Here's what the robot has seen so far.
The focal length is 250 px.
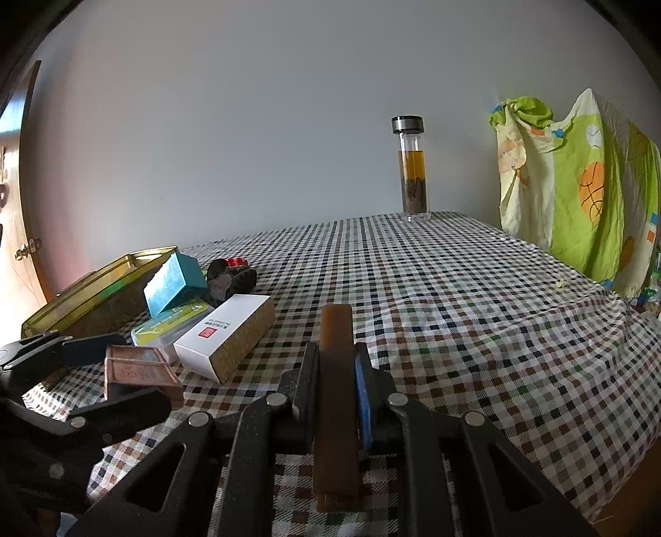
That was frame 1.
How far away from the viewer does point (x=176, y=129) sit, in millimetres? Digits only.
443
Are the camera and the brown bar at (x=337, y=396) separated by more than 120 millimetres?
no
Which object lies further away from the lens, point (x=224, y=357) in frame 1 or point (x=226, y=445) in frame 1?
point (x=224, y=357) in frame 1
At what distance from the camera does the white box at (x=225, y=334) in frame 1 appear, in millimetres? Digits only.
154
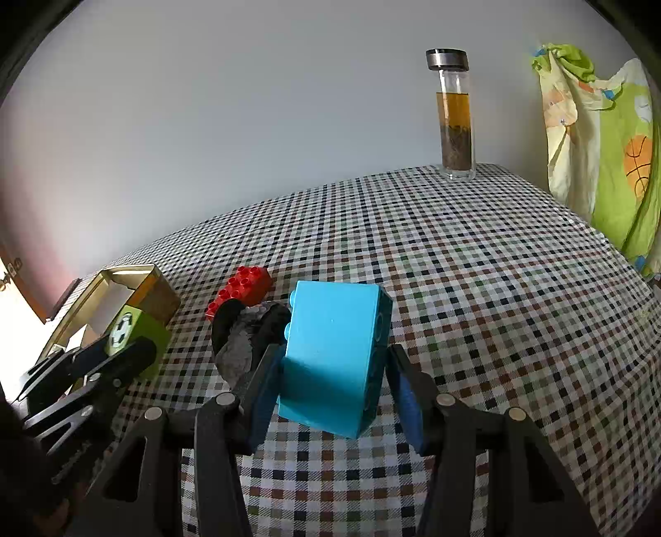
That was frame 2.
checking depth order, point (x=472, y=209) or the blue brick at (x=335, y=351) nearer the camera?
blue brick at (x=335, y=351)
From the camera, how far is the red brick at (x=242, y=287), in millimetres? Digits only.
206
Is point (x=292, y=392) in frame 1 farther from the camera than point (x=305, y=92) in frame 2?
no
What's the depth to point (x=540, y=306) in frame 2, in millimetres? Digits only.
149
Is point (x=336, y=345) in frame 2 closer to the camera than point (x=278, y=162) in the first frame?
yes
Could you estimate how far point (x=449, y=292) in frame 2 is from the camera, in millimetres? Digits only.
183
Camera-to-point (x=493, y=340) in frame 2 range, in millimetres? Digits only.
142
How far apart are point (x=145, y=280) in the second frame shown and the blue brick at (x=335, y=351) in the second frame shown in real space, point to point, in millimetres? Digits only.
212
